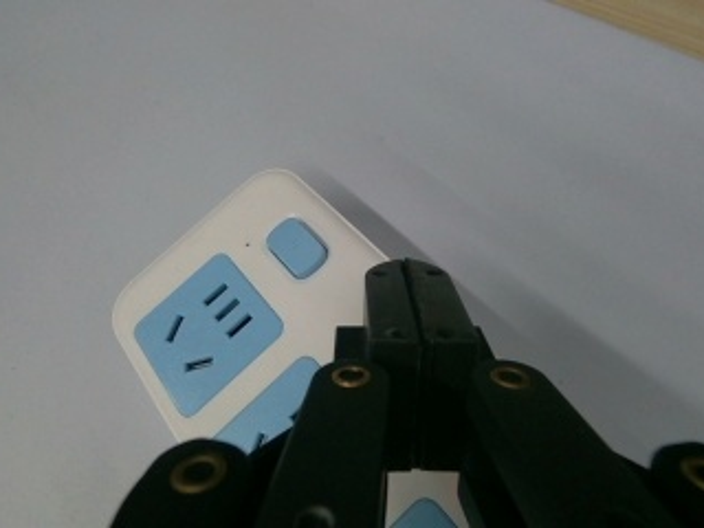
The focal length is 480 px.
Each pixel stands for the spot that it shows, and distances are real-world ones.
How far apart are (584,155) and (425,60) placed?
0.238 ft

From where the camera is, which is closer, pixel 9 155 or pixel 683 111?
pixel 683 111

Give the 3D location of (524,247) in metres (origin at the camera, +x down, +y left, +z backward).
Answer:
(-0.005, -0.053, -0.146)

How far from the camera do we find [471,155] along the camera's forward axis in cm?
16.4

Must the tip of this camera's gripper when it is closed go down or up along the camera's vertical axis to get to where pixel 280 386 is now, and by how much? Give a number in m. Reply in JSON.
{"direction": "down", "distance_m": 0.023}

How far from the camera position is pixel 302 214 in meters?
0.14

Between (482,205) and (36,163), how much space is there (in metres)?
0.21

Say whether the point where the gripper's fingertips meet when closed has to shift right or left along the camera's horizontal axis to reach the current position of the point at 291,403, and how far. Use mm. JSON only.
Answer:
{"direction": "left", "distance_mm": 24}

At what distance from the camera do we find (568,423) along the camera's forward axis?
0.198ft

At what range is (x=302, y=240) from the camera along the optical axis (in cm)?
13.1

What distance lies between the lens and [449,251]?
0.15m

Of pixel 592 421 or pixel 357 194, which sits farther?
pixel 357 194

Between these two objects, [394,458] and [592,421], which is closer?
[394,458]

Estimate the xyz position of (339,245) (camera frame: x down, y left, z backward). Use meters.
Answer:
(-0.005, 0.003, -0.128)

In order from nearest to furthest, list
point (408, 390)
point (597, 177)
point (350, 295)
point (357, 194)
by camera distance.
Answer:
point (408, 390)
point (350, 295)
point (597, 177)
point (357, 194)

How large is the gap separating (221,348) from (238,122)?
0.369 ft

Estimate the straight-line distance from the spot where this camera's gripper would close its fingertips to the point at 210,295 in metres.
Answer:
0.05

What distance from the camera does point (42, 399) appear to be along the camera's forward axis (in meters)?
0.17

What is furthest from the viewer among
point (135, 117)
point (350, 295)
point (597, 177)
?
point (135, 117)

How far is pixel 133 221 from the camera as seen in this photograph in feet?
0.63

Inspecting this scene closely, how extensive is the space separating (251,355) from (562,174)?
111 mm

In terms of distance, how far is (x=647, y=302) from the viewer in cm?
13.1

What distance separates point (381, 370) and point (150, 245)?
0.465ft

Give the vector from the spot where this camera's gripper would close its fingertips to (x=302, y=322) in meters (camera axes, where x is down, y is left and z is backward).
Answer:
(0.008, 0.022, -0.010)

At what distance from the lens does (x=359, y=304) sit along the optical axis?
117 mm

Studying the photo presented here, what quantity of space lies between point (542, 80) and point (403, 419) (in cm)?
14.2

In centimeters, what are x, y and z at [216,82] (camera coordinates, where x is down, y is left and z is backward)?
(-8.2, 6.1, -21.5)
